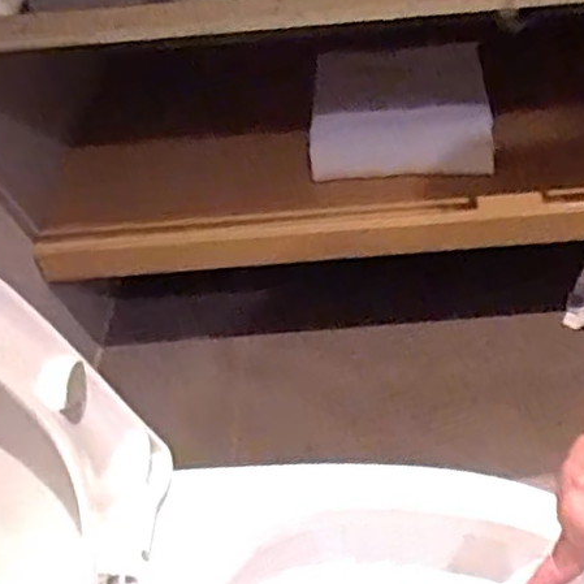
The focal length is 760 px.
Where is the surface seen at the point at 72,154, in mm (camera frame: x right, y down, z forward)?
(-357, -227, 1270)

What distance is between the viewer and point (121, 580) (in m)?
0.668

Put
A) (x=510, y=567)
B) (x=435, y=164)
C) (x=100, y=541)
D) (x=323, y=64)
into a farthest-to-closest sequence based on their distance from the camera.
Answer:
(x=323, y=64), (x=435, y=164), (x=510, y=567), (x=100, y=541)

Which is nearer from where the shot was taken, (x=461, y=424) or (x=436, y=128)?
(x=436, y=128)

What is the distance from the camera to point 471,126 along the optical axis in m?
1.133

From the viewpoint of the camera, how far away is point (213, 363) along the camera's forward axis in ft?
4.384

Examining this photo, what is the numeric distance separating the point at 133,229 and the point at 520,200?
1.865 feet

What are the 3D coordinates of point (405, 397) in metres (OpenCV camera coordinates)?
(0.186, 0.170, 1.264)

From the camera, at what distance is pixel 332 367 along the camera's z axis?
4.237 ft

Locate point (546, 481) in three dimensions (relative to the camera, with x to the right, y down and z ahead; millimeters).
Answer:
(365, 270, 1103)

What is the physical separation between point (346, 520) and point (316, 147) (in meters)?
0.607

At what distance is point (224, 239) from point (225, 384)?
0.295m

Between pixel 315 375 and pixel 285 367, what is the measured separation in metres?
0.057

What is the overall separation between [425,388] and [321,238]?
331 mm

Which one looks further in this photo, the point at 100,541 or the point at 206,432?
the point at 206,432

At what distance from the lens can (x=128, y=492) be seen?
2.279 ft

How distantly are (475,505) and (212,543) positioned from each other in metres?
0.240

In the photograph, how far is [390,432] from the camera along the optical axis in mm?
1269

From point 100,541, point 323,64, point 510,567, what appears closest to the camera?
point 100,541

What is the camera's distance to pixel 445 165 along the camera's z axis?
3.699 feet

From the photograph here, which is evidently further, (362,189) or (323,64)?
(323,64)

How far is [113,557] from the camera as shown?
0.669m

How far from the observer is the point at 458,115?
3.778ft
